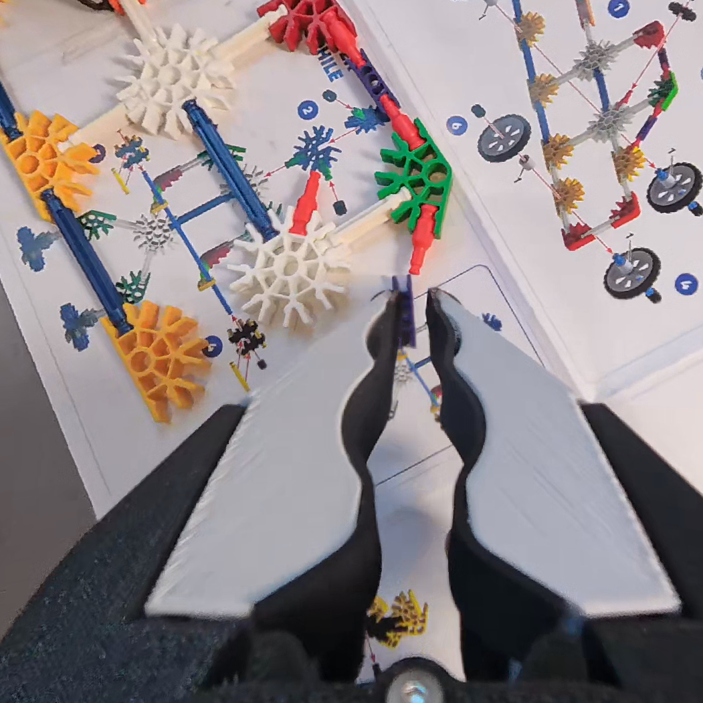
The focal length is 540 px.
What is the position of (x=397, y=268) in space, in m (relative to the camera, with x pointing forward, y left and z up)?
(0.168, -0.016, 0.026)

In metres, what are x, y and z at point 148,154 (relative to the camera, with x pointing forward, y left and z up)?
(0.189, 0.065, 0.065)

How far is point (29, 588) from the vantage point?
0.579ft

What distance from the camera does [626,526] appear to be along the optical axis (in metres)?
0.069

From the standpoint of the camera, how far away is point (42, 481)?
18.0cm

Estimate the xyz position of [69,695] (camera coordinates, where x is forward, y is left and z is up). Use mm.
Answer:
(60, 28, -35)

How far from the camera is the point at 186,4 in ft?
0.635

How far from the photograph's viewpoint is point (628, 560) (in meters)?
0.064

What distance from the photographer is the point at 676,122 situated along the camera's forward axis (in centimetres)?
15.6

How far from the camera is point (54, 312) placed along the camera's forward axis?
18.7 centimetres

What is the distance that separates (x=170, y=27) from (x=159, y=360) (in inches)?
4.53

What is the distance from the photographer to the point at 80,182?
0.191 metres

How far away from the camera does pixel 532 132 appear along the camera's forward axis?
165mm
